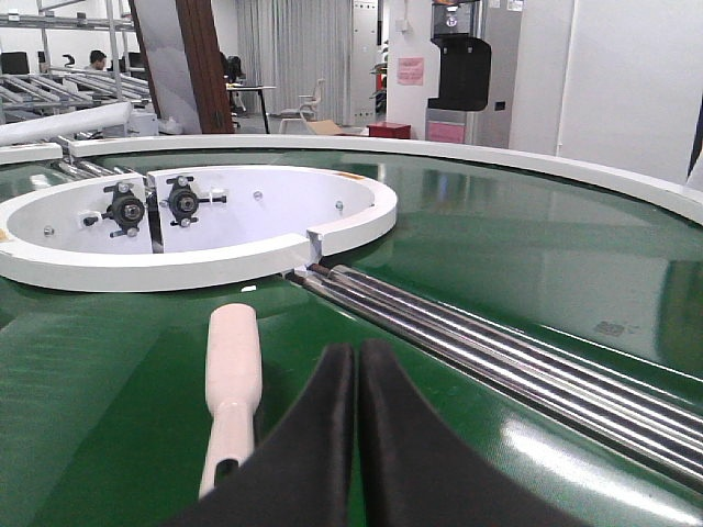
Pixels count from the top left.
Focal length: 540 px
Find which of the point at x=370, y=447 and the broom at x=233, y=368 lies farther from the camera.
Answer: the broom at x=233, y=368
the depth at the point at x=522, y=322? No need to be exact.
Answer: 571 mm
camera to the point at x=458, y=385 distance pls
No need to be exact.
Answer: 454 mm
Ranking the point at x=218, y=131 and the point at x=648, y=497 by distance from the camera, which comes out farther?
Answer: the point at x=218, y=131
I need to know which is nearer the camera, the point at x=275, y=215 or the point at x=374, y=231.
Answer: the point at x=374, y=231
I want to know how far the broom at x=233, y=368 is from the point at x=275, y=215. No need to be exact.
Answer: 816 mm
